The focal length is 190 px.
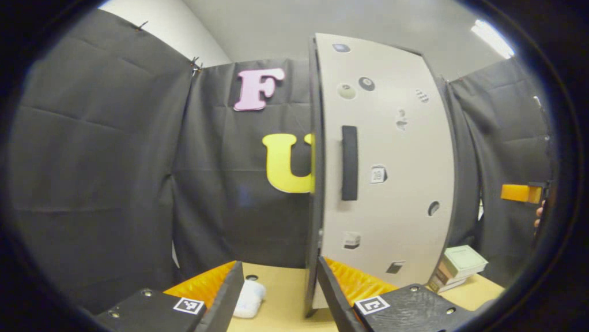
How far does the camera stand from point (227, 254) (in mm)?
851

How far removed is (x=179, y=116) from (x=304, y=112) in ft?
2.500

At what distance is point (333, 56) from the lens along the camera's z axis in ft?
1.401

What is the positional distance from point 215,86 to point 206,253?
1.179 m

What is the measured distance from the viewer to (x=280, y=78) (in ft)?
3.419

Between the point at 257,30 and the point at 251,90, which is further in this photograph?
the point at 257,30

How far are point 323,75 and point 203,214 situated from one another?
902mm

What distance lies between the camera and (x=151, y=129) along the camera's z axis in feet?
2.385

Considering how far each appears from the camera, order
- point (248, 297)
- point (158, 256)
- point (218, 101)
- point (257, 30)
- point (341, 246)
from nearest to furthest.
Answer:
point (341, 246), point (248, 297), point (158, 256), point (218, 101), point (257, 30)

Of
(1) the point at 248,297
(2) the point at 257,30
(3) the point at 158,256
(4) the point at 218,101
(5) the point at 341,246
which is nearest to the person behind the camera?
(5) the point at 341,246

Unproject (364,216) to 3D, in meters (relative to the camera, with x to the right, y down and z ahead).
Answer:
(0.157, 0.126, 0.373)

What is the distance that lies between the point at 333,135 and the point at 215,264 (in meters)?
0.988

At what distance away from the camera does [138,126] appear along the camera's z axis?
0.644m

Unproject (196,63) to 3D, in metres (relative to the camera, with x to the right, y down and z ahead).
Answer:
(-0.759, -0.934, 1.099)

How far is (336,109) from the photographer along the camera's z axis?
1.341ft

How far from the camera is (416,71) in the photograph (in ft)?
1.352

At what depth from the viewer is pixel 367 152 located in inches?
15.66

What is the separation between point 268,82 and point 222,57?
6.071ft

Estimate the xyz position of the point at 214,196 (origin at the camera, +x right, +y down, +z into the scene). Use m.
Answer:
(-0.410, 0.180, 0.874)

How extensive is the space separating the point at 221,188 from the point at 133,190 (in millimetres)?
460

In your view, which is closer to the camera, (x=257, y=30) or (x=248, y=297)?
(x=248, y=297)

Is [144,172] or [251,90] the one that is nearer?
[144,172]

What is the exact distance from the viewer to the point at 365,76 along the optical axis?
1.364 feet
